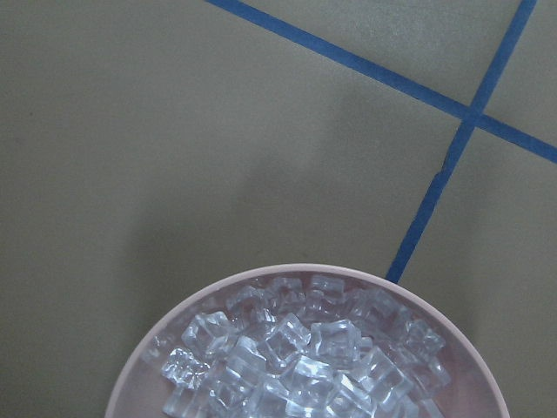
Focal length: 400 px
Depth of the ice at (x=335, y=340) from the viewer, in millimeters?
Roughly 234 millimeters.

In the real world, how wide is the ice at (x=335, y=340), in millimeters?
Roughly 28 millimeters.

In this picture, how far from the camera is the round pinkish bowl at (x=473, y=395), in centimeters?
Roughly 21.4 centimeters.

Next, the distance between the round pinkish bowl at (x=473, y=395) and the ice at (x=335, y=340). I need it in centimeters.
Roughly 7.7 centimeters.

